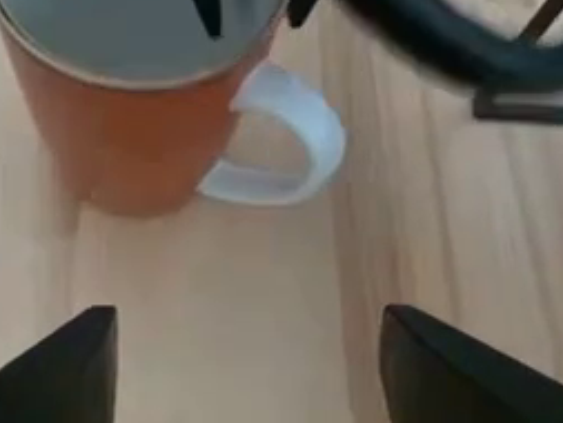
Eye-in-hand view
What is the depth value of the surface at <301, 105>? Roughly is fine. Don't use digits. twenty-three centimetres
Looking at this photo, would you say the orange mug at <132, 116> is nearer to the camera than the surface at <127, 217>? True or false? true
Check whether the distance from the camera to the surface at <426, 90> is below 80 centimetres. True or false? true
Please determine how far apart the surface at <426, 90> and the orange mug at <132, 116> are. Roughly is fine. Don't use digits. nineteen centimetres
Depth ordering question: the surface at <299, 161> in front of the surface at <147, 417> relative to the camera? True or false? false
